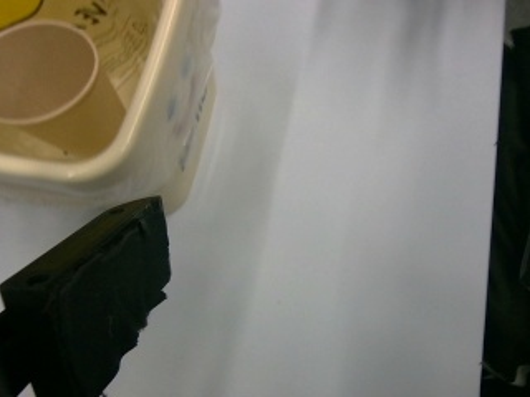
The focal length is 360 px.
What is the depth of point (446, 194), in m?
0.328
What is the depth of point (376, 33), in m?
0.355
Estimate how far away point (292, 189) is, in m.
0.312
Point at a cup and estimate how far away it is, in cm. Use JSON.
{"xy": [42, 90], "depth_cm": 25.7}
